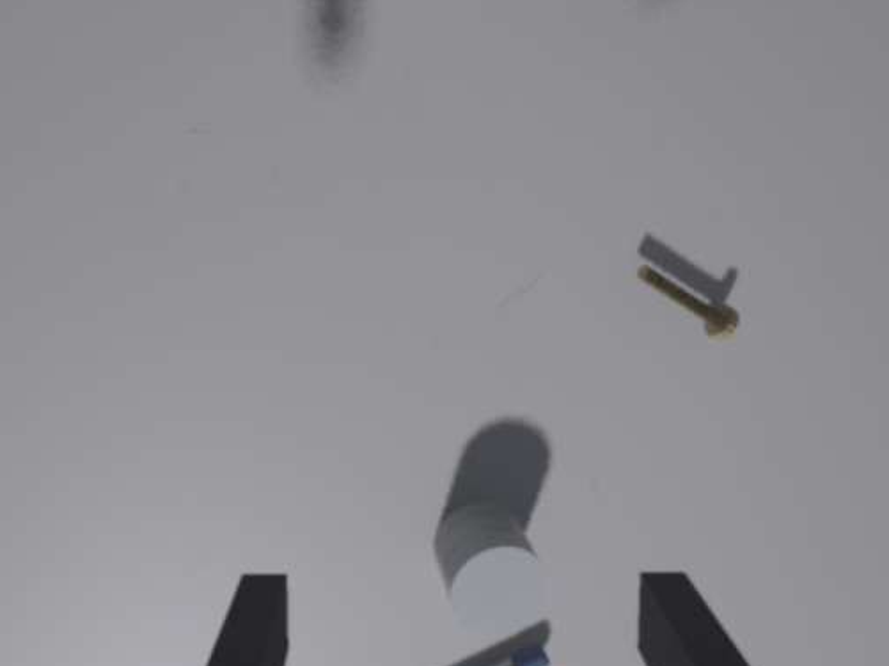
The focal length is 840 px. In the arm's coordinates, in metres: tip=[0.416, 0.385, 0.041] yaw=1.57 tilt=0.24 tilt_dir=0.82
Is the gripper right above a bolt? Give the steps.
Bolt: at (712, 317)
Going straight down, the gripper lands at: (389, 411)
Offset right in the picture ≈ 0.083 m
Offset up in the picture ≈ 0.022 m
Picture right, in the arm's axes = (cos(yaw), sin(yaw)) = (cos(1.57), sin(1.57)) = (0.001, 1.000)
Picture up, in the arm's axes = (-sin(yaw), cos(yaw)) = (-1.000, 0.001)
Move = offset right × picture right + offset up × picture up = 0.083 × (0.001, 1.000) + 0.022 × (-1.000, 0.001) = (-0.022, 0.083) m
New position = tip + move = (0.416, 0.385) + (-0.022, 0.083) = (0.394, 0.468) m
Distance to move = √((-0.022)² + 0.083²) = 0.086 m
Lined up (within 0.02 m)? 0.086 ≥ 0.02, so no
